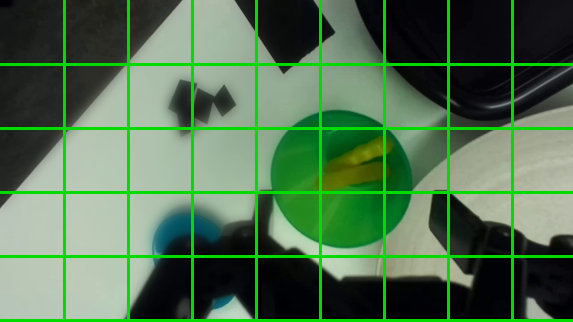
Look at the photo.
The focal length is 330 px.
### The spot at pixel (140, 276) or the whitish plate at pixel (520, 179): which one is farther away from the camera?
The spot at pixel (140, 276).

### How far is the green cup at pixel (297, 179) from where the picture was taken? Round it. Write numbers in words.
Eight inches.

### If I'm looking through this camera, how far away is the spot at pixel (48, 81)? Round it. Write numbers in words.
Fifty-six inches.

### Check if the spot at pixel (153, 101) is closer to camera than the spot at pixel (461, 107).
Nope.

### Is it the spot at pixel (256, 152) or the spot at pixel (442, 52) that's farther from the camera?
The spot at pixel (256, 152).

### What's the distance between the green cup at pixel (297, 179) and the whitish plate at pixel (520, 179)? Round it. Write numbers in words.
Six inches.

